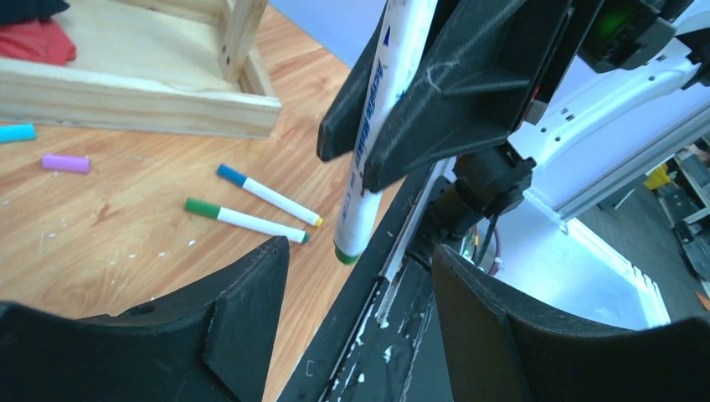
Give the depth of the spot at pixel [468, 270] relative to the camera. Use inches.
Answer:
4 in.
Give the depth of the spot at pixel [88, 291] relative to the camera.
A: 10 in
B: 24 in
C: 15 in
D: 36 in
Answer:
A
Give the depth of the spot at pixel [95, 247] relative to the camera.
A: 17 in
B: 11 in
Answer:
B
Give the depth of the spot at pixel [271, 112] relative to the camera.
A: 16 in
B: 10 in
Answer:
A
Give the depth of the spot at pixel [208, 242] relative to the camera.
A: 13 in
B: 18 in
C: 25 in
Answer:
A
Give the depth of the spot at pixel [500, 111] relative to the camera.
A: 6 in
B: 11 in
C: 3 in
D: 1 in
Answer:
A
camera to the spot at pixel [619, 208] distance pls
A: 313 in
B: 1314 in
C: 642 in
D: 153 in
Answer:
D
